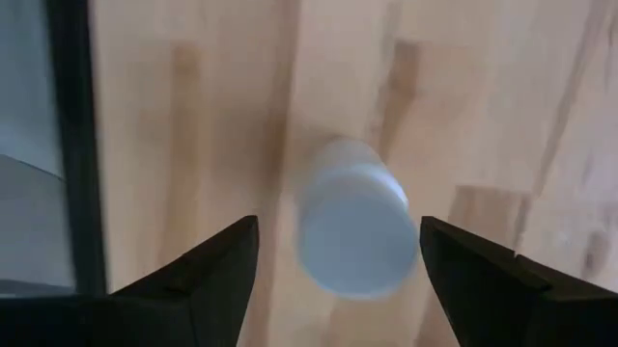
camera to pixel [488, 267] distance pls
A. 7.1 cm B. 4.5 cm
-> A.
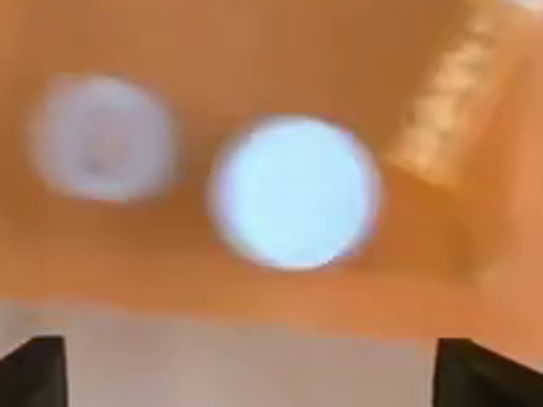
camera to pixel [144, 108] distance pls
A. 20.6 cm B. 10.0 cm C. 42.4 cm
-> A.
